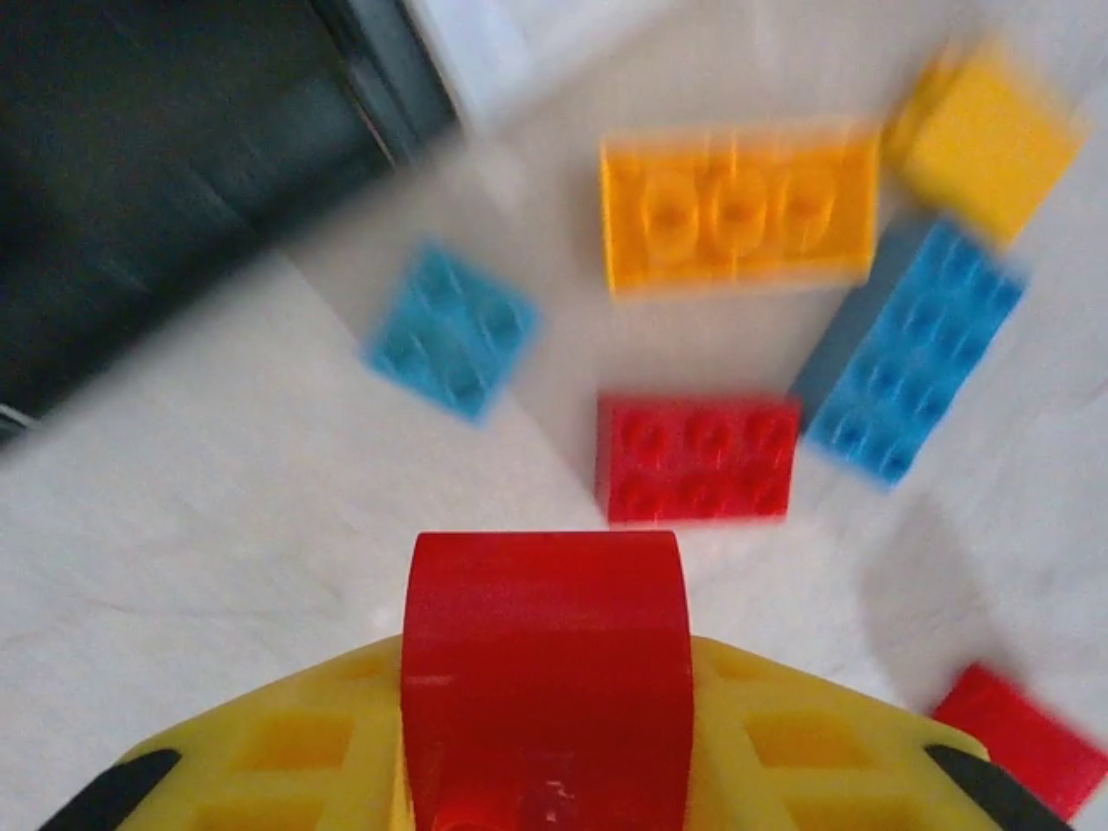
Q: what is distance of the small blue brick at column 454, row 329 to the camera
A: 153 millimeters
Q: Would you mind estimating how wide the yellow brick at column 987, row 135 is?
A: 42 millimeters
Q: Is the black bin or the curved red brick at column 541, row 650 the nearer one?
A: the curved red brick
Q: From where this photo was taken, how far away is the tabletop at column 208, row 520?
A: 176 millimeters
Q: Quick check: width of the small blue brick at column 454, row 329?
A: 30 millimeters
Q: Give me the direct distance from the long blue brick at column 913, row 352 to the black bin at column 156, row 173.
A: 171 millimeters
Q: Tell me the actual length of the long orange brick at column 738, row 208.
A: 65 millimeters
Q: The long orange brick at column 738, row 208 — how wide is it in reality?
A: 32 millimeters
